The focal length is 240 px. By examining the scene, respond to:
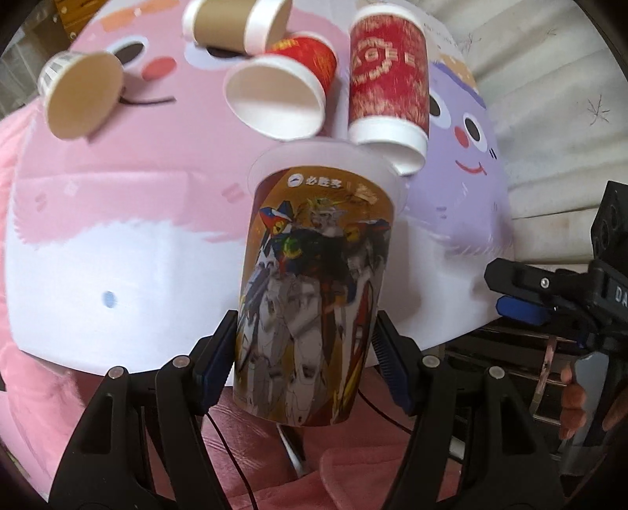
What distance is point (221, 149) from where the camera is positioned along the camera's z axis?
16.4 cm

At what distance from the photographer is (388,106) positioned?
0.142m

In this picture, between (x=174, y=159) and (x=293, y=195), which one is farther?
(x=174, y=159)

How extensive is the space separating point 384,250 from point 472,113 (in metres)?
0.390

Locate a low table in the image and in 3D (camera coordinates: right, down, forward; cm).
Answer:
(117,243), at (-13.7, -0.4, 13.5)

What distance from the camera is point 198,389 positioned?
6.6cm

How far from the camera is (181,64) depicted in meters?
0.151

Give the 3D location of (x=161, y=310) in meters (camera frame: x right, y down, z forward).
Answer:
(-0.103, 0.043, 0.144)

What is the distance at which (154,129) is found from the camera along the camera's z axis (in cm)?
14.5

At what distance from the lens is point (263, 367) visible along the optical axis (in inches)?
3.17

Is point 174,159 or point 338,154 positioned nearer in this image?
point 338,154

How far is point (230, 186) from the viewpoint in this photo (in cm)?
16.6

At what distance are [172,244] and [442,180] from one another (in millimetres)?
279

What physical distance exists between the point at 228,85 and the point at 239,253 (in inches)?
4.62

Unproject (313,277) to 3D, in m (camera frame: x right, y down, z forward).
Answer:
(0.002, 0.010, 0.084)

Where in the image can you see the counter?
[117,274]

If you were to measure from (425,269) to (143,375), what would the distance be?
24.3 cm

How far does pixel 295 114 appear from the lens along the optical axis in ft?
0.465

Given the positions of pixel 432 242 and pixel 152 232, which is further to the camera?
pixel 432 242
